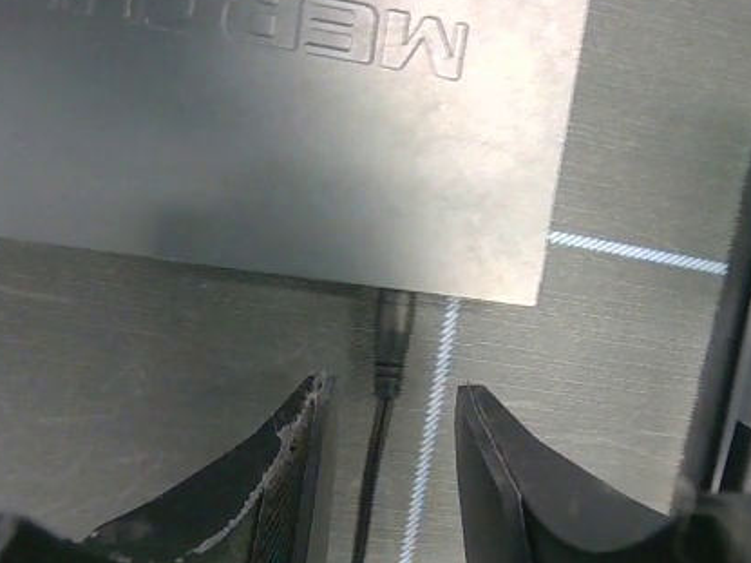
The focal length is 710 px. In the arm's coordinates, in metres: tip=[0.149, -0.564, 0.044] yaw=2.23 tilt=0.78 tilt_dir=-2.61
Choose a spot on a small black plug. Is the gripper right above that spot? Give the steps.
Small black plug: pixel (393, 339)
Where the gripper would land: (383, 374)
Offset right in the picture ≈ 0.003 m
Offset up in the picture ≈ 0.008 m
Picture right, in the arm's axes = (cos(yaw), sin(yaw)) = (cos(2.23), sin(2.23)) = (-0.612, 0.790)
Picture up, in the arm's axes = (-sin(yaw), cos(yaw)) = (-0.790, -0.612)
Move = offset right × picture right + offset up × picture up = 0.003 × (-0.612, 0.790) + 0.008 × (-0.790, -0.612) = (-0.008, -0.003) m
Goal = tip + move = (0.149, -0.564) + (-0.008, -0.003) = (0.141, -0.567) m
Length of the move = √((-0.008)² + (-0.003)²) = 0.009 m
Lined up (within 0.02 m)? 0.009 < 0.02, so yes
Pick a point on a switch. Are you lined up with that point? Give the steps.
Switch: pixel (192, 71)
Where the gripper would land: (383, 374)
Offset right in the picture ≈ -0.039 m
Offset up in the picture ≈ 0.064 m
Picture right, in the arm's axes = (cos(yaw), sin(yaw)) = (cos(2.23), sin(2.23)) = (-0.612, 0.790)
Picture up, in the arm's axes = (-sin(yaw), cos(yaw)) = (-0.790, -0.612)
Move = offset right × picture right + offset up × picture up = -0.039 × (-0.612, 0.790) + 0.064 × (-0.790, -0.612) = (-0.027, -0.070) m
Goal = tip + move = (0.149, -0.564) + (-0.027, -0.070) = (0.122, -0.634) m
Length of the move = √((-0.027)² + (-0.070)²) = 0.075 m
Lined up (within 0.02 m)? 0.075 ≥ 0.02, so no
